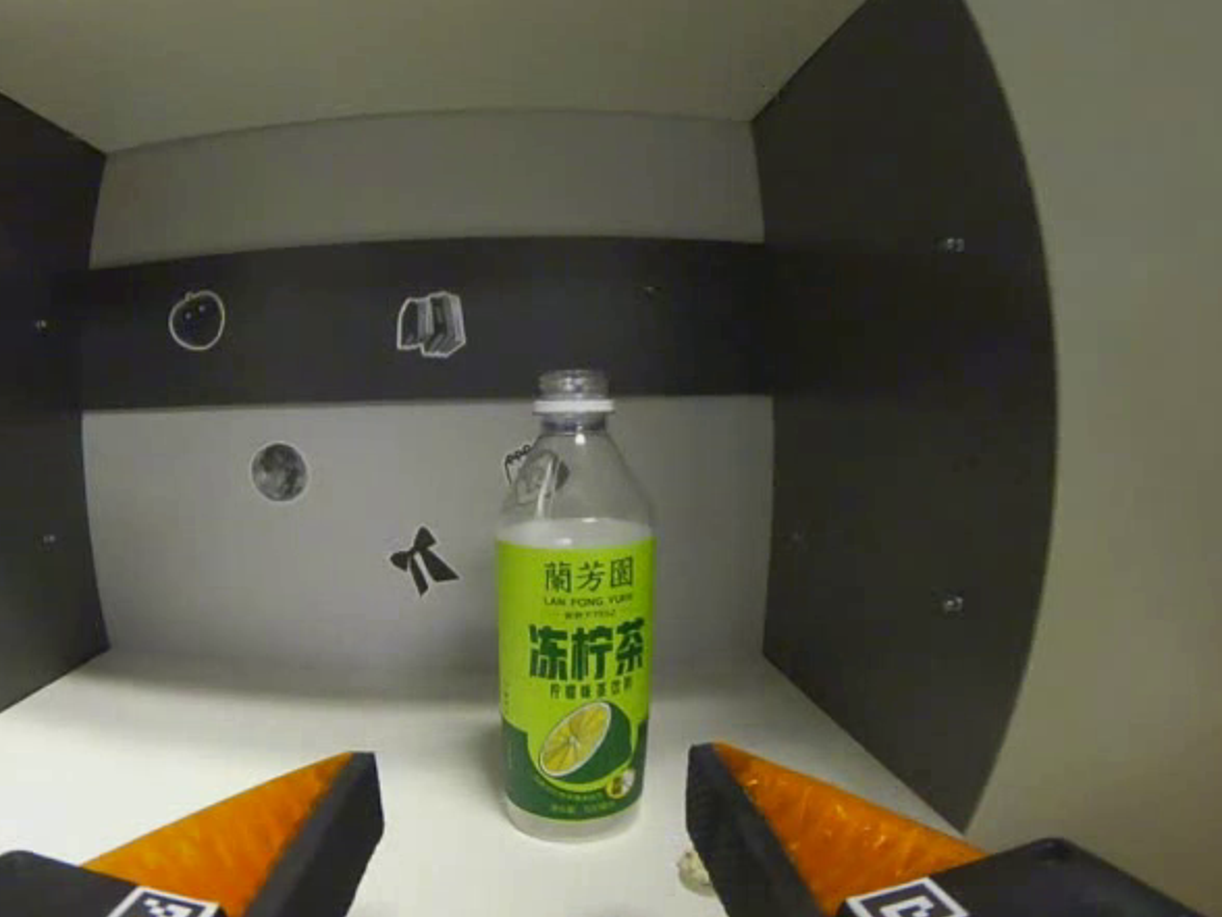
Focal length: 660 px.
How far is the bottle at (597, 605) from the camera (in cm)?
24.3
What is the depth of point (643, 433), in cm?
43.4
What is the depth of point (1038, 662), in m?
0.17
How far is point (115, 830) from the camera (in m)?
0.21
